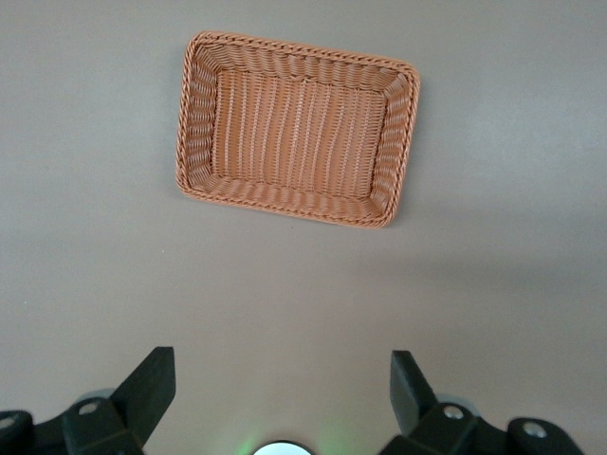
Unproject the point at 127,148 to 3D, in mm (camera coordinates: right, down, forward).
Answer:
(-305, -142, 622)

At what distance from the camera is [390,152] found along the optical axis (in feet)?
1.857

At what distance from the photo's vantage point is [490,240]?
61.8 centimetres

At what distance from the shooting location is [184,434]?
0.720 meters

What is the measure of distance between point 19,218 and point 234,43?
1.638ft

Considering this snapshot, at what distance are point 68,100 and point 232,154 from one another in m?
0.292

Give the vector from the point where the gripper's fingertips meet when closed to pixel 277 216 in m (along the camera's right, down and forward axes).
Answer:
(-0.039, -0.088, 0.466)

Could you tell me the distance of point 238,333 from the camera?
2.209ft

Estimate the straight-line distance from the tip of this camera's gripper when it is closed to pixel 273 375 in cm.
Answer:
56.3

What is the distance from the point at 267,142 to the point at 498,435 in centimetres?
55.4

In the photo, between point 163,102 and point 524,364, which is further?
point 524,364

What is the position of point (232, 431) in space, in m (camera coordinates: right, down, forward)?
(-0.144, 0.391, 0.712)

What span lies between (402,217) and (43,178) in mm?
629

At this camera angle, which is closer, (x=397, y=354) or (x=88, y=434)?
(x=88, y=434)

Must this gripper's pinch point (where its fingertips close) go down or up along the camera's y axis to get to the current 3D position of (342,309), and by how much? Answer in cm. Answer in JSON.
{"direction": "down", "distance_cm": 7.6}

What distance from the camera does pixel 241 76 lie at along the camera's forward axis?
1.927ft

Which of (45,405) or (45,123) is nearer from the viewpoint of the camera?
(45,123)

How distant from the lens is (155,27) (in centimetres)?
58.4

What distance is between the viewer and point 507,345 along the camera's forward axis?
2.131 ft

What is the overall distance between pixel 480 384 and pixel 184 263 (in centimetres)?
57.9

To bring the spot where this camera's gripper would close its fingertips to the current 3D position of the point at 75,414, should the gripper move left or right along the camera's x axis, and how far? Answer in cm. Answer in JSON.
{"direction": "left", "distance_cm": 5.4}

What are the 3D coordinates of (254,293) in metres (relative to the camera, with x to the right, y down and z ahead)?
(-0.093, 0.110, 0.658)

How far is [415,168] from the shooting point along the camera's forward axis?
0.603 m

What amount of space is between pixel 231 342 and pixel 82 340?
0.945 feet

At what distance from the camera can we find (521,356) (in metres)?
0.652

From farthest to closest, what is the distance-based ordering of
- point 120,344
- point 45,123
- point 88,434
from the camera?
point 120,344
point 45,123
point 88,434

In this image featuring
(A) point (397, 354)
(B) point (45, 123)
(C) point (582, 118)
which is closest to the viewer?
(A) point (397, 354)
